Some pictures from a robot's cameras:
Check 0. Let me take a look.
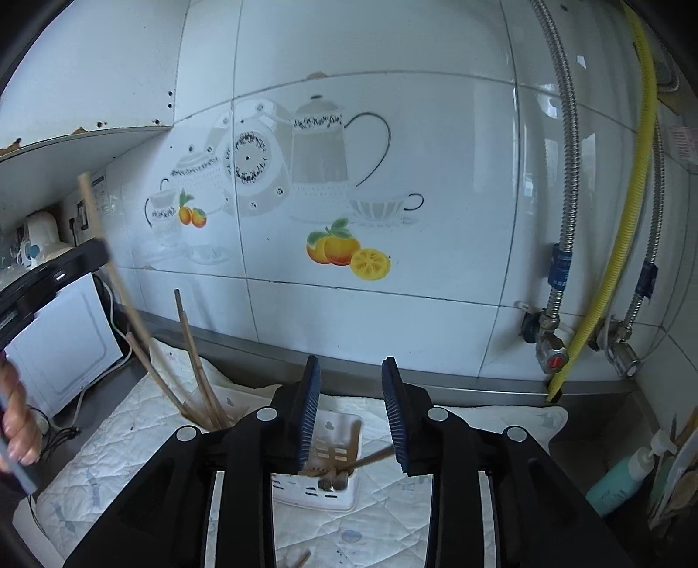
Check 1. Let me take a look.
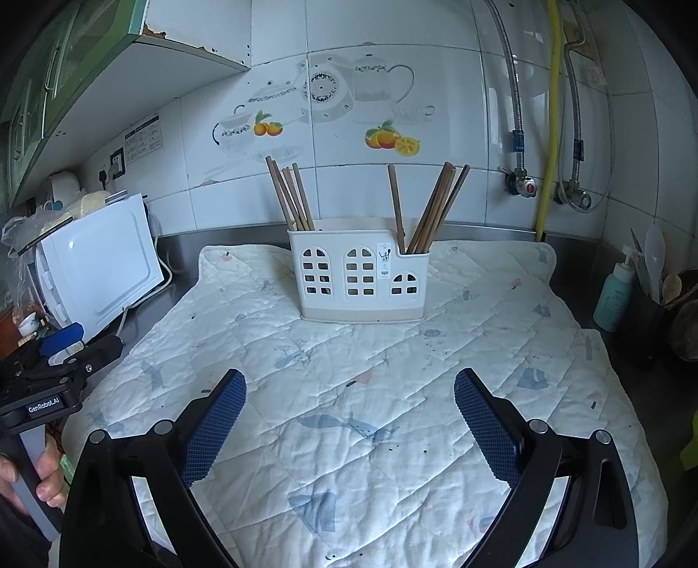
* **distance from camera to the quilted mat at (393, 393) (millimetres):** 283
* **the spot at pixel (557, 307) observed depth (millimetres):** 389
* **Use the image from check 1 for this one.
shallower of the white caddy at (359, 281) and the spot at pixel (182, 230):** white caddy at (359, 281)
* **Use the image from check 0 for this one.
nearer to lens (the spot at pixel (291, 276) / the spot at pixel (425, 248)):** spot at pixel (425, 248)
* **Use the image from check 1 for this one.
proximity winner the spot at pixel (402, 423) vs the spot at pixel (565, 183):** spot at pixel (402, 423)
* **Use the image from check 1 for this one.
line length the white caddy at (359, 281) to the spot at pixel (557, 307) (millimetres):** 377
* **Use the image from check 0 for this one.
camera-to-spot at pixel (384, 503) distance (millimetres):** 270
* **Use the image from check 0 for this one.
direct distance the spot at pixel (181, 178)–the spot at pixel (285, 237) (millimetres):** 206
